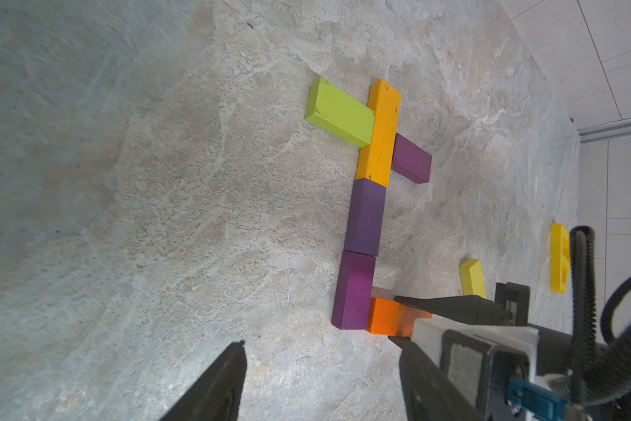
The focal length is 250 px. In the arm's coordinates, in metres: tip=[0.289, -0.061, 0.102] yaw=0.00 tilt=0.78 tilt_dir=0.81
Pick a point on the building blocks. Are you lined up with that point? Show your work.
Building blocks: at (365, 214)
Where the gripper would land if lowered vertically: (250, 298)
Gap right in the image ≈ 0.094 m
Gap up in the image ≈ 0.054 m
Image right, in the arm's axes = (cos(yaw), sin(yaw)) = (cos(0.00), sin(0.00)) = (1.000, 0.000)
Image up, in the arm's axes = (-sin(yaw), cos(yaw)) = (0.000, 1.000)
Move = gap right × image right + gap up × image up = 0.094 × (1.000, 0.000) + 0.054 × (0.000, 1.000) = (0.094, 0.054) m
Goal = tip + move = (0.289, -0.061) + (0.094, 0.054) = (0.383, -0.007) m
Distance to move = √(0.094² + 0.054²) = 0.108 m
Lined up (within 0.02 m)? 0.108 ≥ 0.02, so no
